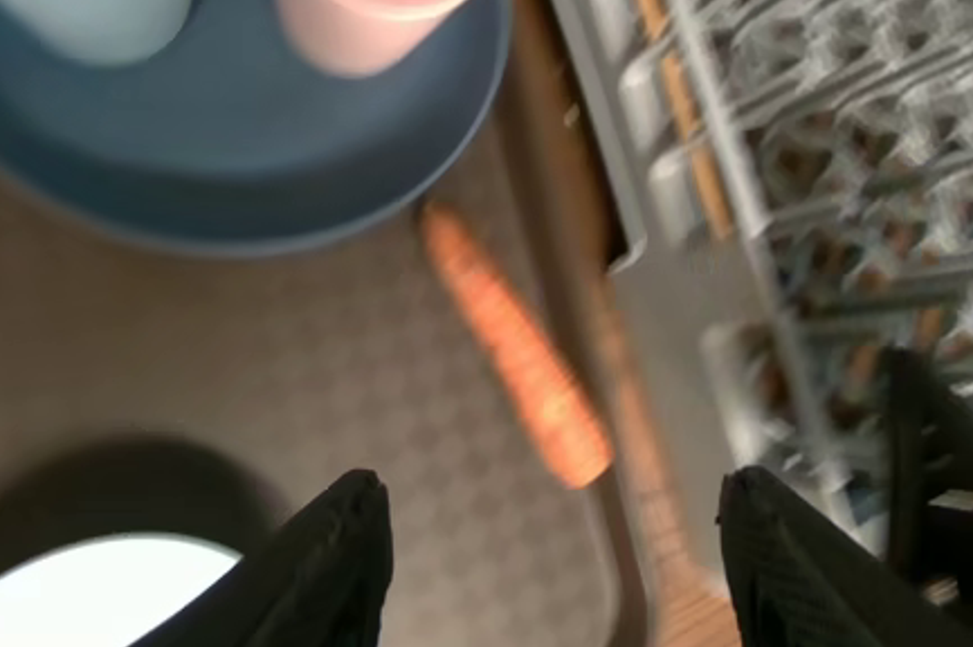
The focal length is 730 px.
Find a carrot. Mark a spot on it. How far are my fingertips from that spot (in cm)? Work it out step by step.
Where the fingertips would meet: pixel (542, 506), depth: about 9.5 cm
Carrot: pixel (551, 405), depth: about 29.8 cm
Forward = object depth - fingertip depth = 29.8 - 9.5 = 20.3 cm
Right of the fingertips: about 0.2 cm
Down from the fingertips: about 3.0 cm
Straight-line distance = sqrt(forward^2 + right^2 + down^2) = sqrt(20.3^2 + 0.2^2 + 3.0^2) = 20.5 cm
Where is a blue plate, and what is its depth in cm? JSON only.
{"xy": [221, 153], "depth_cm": 28.1}
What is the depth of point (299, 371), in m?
0.284
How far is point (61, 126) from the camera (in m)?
0.256
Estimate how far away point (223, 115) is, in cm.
28.3
